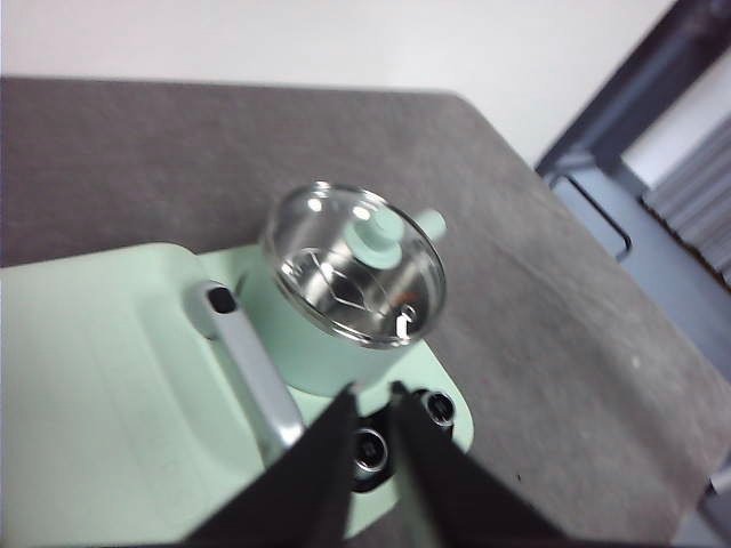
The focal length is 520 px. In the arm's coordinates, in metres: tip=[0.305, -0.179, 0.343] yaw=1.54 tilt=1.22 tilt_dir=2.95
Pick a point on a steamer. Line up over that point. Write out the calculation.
Steamer: at (310, 341)
Spot straight below the gripper: below the image
Gap right in the image ≈ 0.028 m
Gap up in the image ≈ 0.170 m
Image right, in the arm's axes = (cos(yaw), sin(yaw)) = (cos(1.54), sin(1.54)) = (0.031, 1.000)
Image up, in the arm's axes = (-sin(yaw), cos(yaw)) = (-1.000, 0.031)
Move = gap right × image right + gap up × image up = 0.028 × (0.031, 1.000) + 0.170 × (-1.000, 0.031) = (-0.169, 0.033) m
Goal = tip + move = (0.305, -0.179) + (-0.169, 0.033) = (0.136, -0.146) m
Distance to move = √((-0.169)² + 0.033²) = 0.172 m
Lined up before moving (within 0.02 m)? 0.172 ≥ 0.02, so no
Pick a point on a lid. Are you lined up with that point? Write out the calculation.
Lid: at (351, 264)
Spot straight below the gripper: below the image
Gap right in the image ≈ 0.044 m
Gap up in the image ≈ 0.226 m
Image right, in the arm's axes = (cos(yaw), sin(yaw)) = (cos(1.54), sin(1.54)) = (0.031, 1.000)
Image up, in the arm's axes = (-sin(yaw), cos(yaw)) = (-1.000, 0.031)
Move = gap right × image right + gap up × image up = 0.044 × (0.031, 1.000) + 0.226 × (-1.000, 0.031) = (-0.225, 0.051) m
Goal = tip + move = (0.305, -0.179) + (-0.225, 0.051) = (0.080, -0.128) m
Distance to move = √((-0.225)² + 0.051²) = 0.231 m
Lined up (within 0.02 m)? 0.231 ≥ 0.02, so no
